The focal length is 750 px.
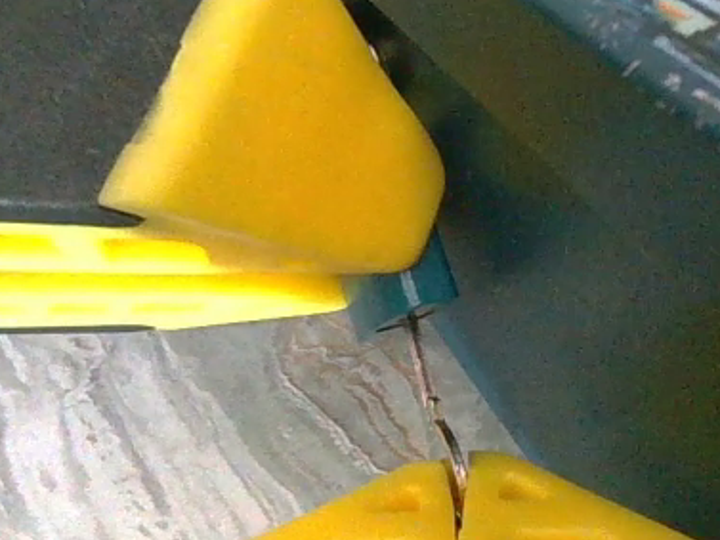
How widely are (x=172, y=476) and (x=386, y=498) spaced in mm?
97

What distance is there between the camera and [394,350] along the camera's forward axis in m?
0.166

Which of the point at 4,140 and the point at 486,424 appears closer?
the point at 4,140

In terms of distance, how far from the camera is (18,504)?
0.176 metres

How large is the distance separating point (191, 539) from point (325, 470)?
0.030 meters

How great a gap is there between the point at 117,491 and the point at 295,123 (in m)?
0.124

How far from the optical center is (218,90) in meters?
0.064

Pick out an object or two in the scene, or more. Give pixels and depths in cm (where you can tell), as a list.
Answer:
- thin silvery key (434,407)
- padlock (413,285): 9.7 cm

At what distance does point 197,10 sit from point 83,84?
1.2cm

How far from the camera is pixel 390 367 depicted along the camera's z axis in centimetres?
16.5

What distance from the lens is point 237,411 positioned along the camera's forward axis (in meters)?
0.171

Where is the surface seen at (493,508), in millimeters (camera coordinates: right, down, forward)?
(14, 25, 77)

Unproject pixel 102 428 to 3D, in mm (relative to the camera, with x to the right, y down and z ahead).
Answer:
(-58, 36, 180)

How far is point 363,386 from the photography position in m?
0.165

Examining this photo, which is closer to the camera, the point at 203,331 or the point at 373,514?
the point at 373,514

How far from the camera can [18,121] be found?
5.7cm

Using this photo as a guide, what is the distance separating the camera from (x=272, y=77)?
0.069 metres
